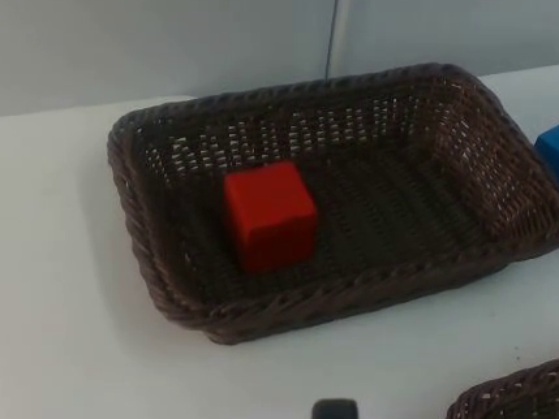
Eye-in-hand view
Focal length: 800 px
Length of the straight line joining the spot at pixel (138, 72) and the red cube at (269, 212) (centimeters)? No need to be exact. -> 22 centimeters
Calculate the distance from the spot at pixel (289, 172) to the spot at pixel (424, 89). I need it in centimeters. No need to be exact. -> 15 centimeters
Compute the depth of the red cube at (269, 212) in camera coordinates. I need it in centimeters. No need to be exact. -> 52 centimeters
